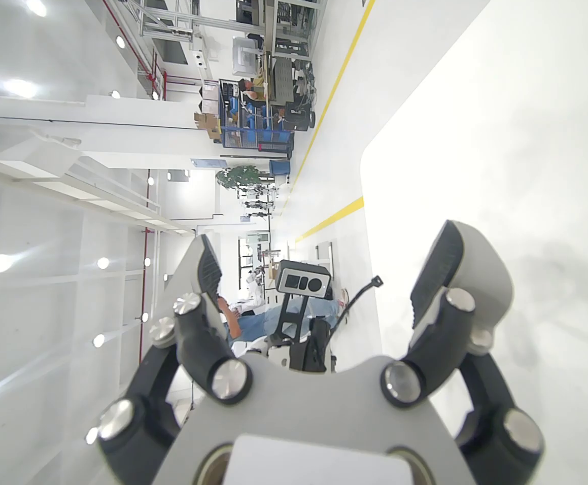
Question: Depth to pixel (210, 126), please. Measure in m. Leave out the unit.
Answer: 4.07

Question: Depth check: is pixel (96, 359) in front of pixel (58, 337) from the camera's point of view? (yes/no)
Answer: no

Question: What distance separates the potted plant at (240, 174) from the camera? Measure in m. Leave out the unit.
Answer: 5.19

